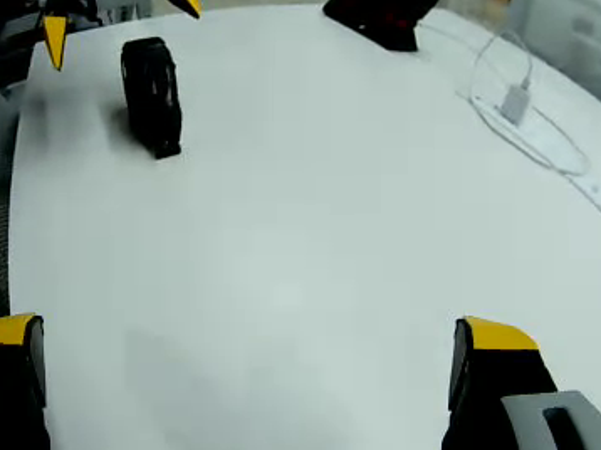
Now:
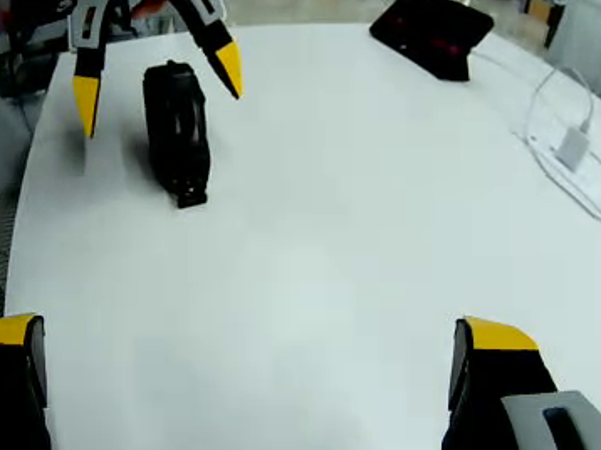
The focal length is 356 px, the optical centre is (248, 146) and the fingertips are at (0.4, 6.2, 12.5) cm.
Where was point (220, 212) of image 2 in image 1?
[194, 168]
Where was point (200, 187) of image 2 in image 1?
[174, 140]
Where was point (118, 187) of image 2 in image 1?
[98, 144]
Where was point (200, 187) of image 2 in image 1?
[174, 140]
